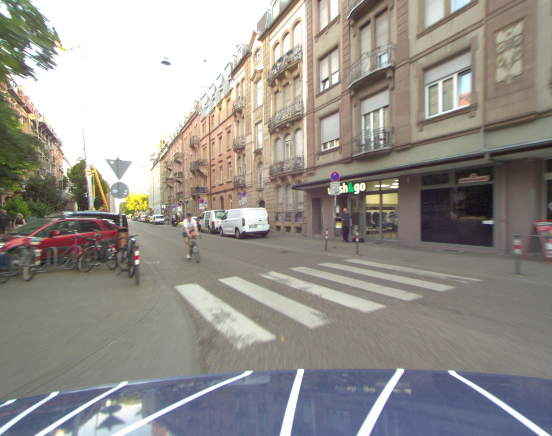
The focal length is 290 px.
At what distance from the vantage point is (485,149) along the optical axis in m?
9.12

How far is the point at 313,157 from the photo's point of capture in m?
18.1

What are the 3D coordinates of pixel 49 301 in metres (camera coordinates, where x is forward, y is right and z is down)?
(6.24, -4.44, 1.66)

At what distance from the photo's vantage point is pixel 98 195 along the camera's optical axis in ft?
201

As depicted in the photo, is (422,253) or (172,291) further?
(422,253)

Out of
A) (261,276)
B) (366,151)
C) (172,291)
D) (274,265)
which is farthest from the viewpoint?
(366,151)

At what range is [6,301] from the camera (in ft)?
20.4

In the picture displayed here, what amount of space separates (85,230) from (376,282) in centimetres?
1084

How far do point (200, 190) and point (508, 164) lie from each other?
38112 mm

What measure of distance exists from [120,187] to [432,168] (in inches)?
420

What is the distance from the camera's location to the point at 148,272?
9737 millimetres

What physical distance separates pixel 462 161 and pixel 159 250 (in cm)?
1381

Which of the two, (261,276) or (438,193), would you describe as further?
(438,193)

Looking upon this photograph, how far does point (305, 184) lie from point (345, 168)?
13.0 ft

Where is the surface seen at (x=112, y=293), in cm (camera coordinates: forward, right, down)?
(683, -356, 167)

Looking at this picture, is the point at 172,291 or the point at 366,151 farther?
the point at 366,151

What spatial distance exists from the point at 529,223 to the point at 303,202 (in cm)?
1282

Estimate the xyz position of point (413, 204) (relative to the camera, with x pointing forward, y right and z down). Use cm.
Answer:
(1152, 565, -56)

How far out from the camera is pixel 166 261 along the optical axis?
1169 centimetres

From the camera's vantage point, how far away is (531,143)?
8.02 meters

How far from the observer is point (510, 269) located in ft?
23.5

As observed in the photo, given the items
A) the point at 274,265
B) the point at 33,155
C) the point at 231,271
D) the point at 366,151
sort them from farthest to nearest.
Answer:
the point at 366,151 > the point at 33,155 > the point at 274,265 > the point at 231,271

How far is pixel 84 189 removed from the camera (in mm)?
60032
